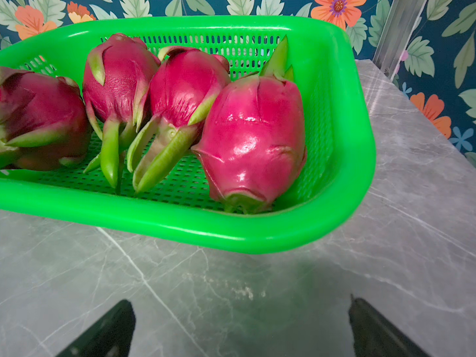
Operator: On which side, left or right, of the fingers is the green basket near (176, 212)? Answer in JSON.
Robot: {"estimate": "left"}
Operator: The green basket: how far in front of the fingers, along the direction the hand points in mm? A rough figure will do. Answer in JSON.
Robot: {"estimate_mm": 25}
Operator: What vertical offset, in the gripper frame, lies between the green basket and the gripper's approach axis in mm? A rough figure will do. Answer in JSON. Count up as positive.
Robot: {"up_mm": 31}
